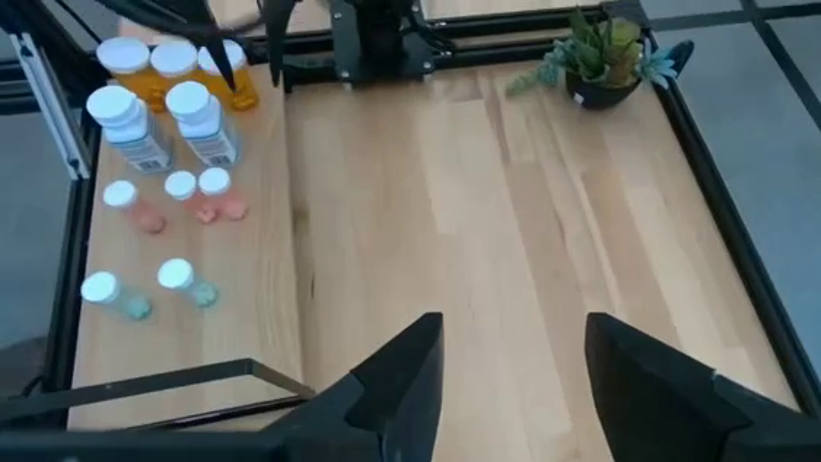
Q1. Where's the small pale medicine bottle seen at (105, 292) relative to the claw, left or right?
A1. Left, I think.

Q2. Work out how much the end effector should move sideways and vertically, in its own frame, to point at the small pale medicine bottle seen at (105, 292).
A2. Move the gripper 31 cm left and 10 cm down.

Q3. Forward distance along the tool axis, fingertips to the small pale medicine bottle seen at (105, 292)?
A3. Something like 25 cm.

